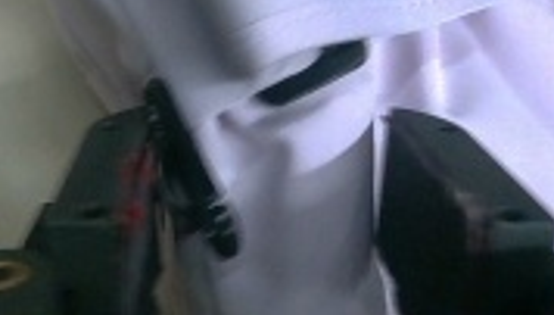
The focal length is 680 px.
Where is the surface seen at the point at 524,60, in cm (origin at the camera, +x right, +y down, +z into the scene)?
(4.4, -1.7, 12.5)

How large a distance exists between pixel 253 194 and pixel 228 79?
0.048ft

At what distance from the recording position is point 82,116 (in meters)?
0.162

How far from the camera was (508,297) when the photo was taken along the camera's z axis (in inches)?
2.86

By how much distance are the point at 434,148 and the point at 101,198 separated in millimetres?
41

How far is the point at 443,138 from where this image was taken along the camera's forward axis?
89 mm

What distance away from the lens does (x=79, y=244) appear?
67 millimetres

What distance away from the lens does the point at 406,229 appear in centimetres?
8.6

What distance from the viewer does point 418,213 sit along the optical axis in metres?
0.083

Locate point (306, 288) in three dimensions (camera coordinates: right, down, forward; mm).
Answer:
(3, 16, 87)

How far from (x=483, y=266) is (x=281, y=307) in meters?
0.026

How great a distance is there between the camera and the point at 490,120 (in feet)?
0.384

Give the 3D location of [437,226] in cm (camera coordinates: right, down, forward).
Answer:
(1.8, 0.8, 7.8)

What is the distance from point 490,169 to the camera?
0.081 metres

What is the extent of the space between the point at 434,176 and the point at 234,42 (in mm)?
28

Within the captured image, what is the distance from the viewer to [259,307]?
0.281 feet

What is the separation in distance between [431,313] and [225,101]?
0.034 meters

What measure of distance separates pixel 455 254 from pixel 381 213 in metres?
0.019
